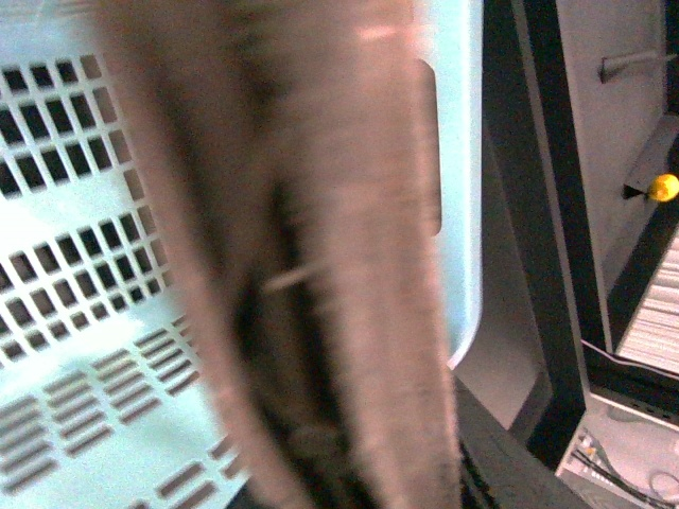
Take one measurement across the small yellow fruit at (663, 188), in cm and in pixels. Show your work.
Physical size: about 7.2 cm
Opposite edges: (663, 175), (663, 202)
Size in pixels = 202 - 175 = 27 px
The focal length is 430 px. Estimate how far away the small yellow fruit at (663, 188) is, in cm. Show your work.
Distance = focal length * physical size / size in pixels = 430 * 7.2 / 27 = 114.7 cm
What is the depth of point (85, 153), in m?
0.27
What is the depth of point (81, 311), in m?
0.28
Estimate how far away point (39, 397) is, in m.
0.28
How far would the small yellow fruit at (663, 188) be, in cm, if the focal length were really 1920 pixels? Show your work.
Distance = focal length * physical size / size in pixels = 1920 * 7.2 / 27 = 512.0 cm
